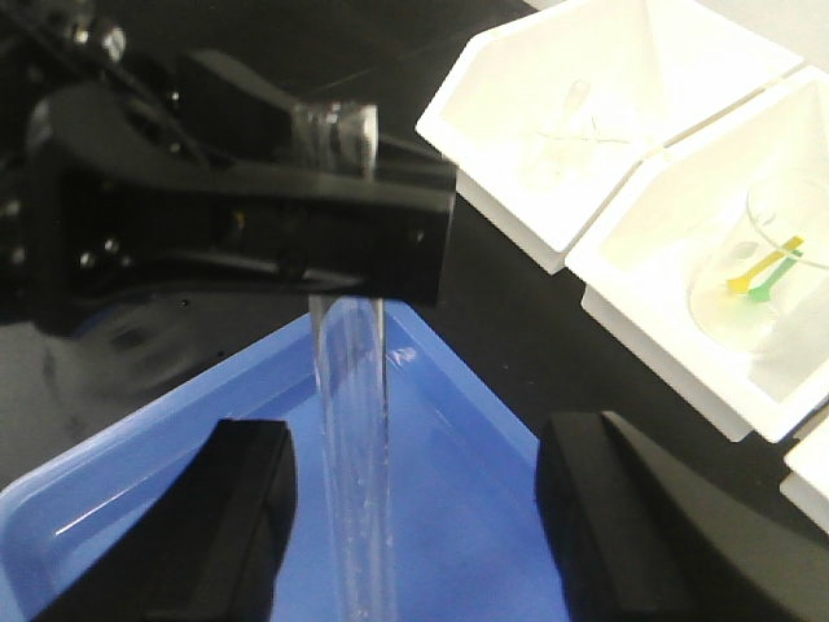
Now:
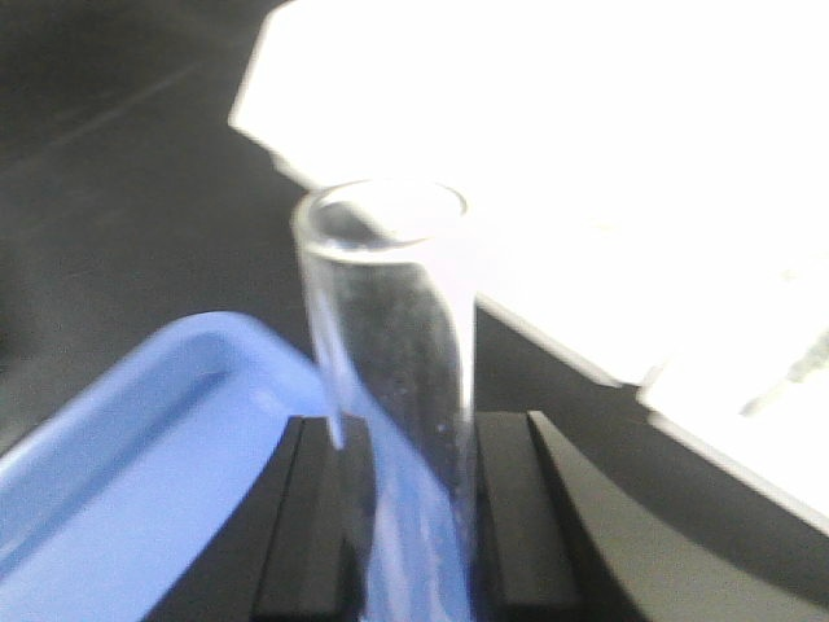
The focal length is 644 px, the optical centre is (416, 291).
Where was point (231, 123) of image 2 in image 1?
[418, 131]
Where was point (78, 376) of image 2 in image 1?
[266, 325]
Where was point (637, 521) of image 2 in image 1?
on the gripper
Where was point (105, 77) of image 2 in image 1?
[316, 70]
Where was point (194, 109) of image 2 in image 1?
[388, 115]
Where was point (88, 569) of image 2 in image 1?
hidden
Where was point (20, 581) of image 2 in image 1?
hidden
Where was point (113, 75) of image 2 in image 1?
[322, 71]
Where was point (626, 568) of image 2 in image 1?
on the gripper
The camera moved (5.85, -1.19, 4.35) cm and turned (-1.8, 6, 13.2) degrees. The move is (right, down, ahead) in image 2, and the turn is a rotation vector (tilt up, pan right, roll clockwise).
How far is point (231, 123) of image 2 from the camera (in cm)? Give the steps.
In image 1: (418, 131)
Lens distortion: small
Corrected for the turn = (418, 131) rotated by (1.8, -6, -13.2) degrees = (311, 120)
Parallax in x = 311 - 231 = 80 px
Pixels from centre = 311 - 416 = -105 px
Depth = (focal length × move right - pixels from centre × move ahead) / parallax = (644 × 5.85 - (-105) × 4.35) / 80 = (3767.4 - (-456.75)) / 80 = 4224.15 / 80 = 52.8 cm
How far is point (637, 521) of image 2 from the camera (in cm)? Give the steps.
In image 1: it moves with the camera, so can't triangulate
Depth by eye ≈ 7.7 cm
